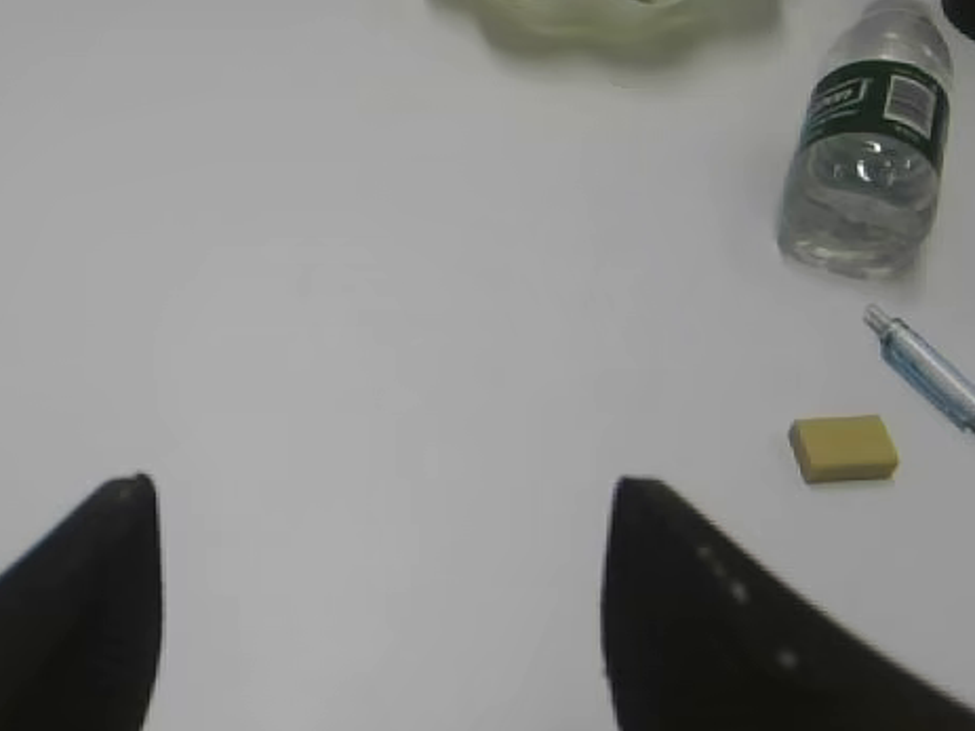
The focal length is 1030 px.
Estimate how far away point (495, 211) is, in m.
0.482
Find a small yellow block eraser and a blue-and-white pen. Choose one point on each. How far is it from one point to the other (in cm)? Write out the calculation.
Small yellow block eraser: pixel (841, 449), depth ≈ 38.2 cm
Blue-and-white pen: pixel (946, 399), depth ≈ 40.3 cm
Offset in the image plane ≈ 5.3 cm
Depth offset = 40.3 - 38.2 = 2.1 cm
Straight-line distance = sqrt(offset in the image plane^2 + depth offset^2) = sqrt(5.3^2 + 2.1^2) = 5.7 cm
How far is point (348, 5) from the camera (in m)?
0.594
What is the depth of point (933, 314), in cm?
43.5
